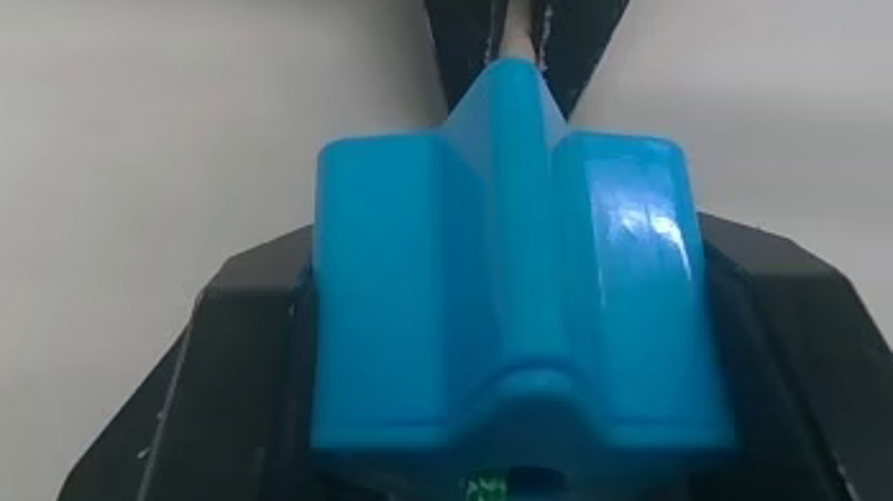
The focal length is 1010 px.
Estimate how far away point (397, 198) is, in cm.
8.1
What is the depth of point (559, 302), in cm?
7.0
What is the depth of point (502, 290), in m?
0.070
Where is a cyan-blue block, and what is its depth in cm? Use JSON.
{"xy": [513, 295], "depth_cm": 7.0}
